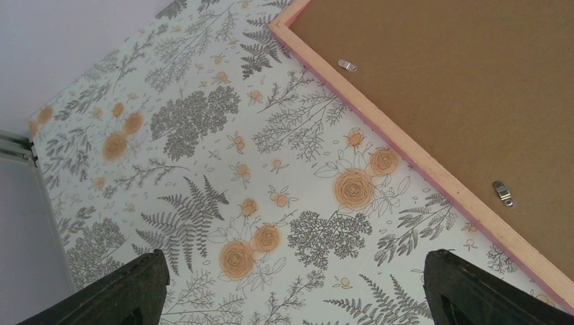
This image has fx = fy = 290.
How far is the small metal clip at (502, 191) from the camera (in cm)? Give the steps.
Physical size ~ 2.4 cm
Opposite edges: (497, 181), (510, 206)
Size in pixels = sqrt((510 - 497)**2 + (206 - 181)**2) = 28 px
Distance from the camera = focal length * physical size / size in pixels = 290 * 2.4 / 28 = 24.9 cm
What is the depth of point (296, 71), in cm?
35.3
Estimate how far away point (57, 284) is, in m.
0.38
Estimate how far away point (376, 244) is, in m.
0.28
